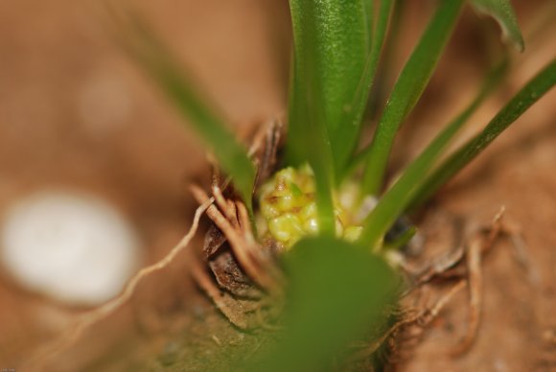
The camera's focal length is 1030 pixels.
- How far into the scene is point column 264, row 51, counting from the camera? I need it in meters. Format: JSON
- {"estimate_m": 0.112}
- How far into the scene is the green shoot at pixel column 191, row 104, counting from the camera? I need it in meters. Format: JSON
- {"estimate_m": 0.066}
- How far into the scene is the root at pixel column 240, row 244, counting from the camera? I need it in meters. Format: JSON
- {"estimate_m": 0.079}
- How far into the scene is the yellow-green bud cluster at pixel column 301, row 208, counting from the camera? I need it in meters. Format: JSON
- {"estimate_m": 0.085}
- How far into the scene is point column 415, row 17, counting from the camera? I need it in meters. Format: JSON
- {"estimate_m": 0.108}
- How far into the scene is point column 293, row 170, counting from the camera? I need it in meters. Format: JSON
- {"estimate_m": 0.089}
